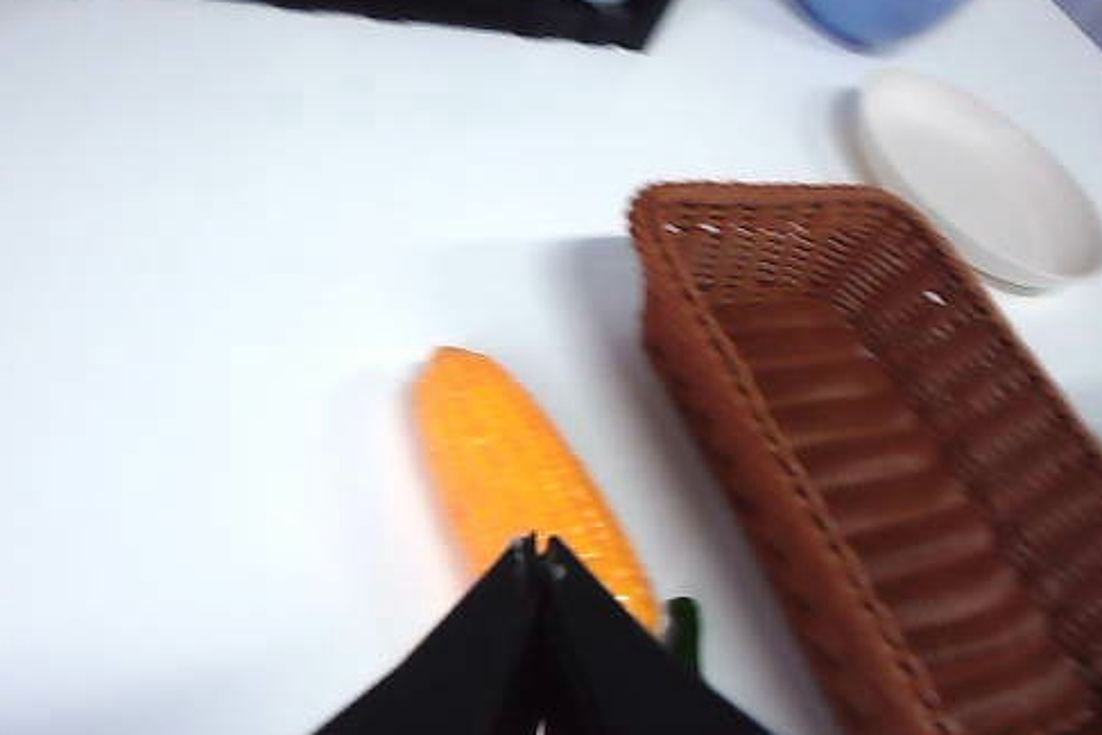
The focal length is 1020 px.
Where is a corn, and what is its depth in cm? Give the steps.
Position in the image: (526, 482)
Endpoints: (451, 547), (584, 469)
Span in pixels = √((584 − 451)² + (547 − 469)²) = 154 px
True span ≈ 5.2 cm
Depth = focal length × true span ÷ span in pixels = 1020 × 5.2 ÷ 154 = 34.4 cm
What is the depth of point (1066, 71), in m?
0.968
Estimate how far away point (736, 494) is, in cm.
40.6
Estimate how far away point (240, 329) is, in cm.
38.8
